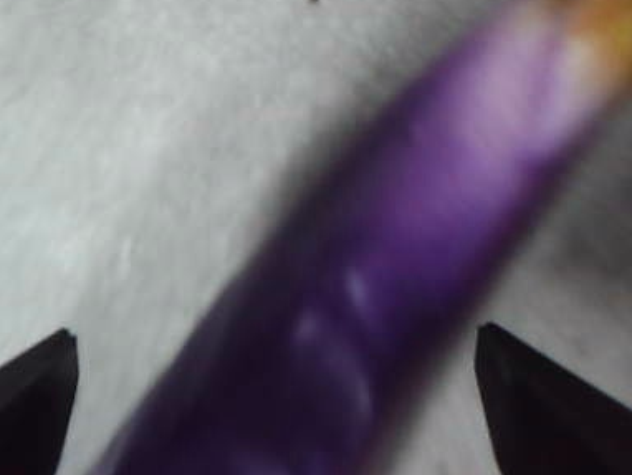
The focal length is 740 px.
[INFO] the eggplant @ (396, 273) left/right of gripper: Right.
